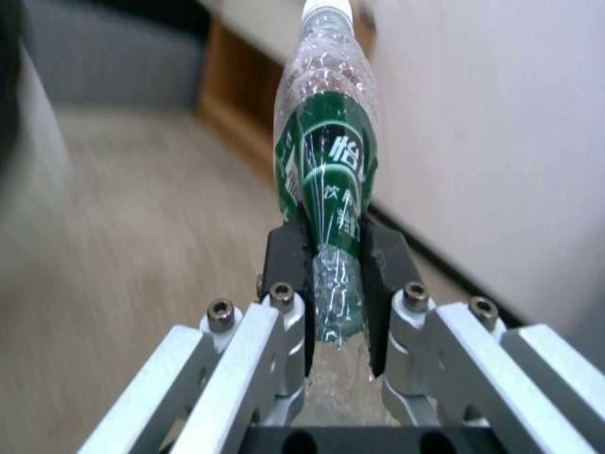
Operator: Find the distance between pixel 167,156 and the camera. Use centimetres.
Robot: 85.4 centimeters
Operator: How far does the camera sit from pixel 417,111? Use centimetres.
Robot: 99.9 centimeters
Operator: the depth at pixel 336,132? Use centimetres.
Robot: 12.0 centimeters
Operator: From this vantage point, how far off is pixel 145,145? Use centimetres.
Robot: 84.1 centimeters
